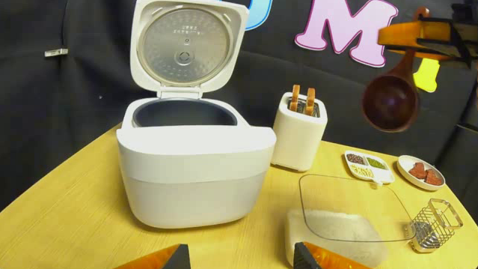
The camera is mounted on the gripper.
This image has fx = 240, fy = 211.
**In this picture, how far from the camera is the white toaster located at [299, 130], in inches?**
20.9 in

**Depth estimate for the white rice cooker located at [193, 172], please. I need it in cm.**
29.0 cm

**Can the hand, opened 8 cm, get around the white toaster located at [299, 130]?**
No

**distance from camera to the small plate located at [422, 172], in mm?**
637 mm

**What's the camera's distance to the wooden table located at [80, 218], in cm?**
32.7 cm

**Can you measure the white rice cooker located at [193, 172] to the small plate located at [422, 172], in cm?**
76.8 cm

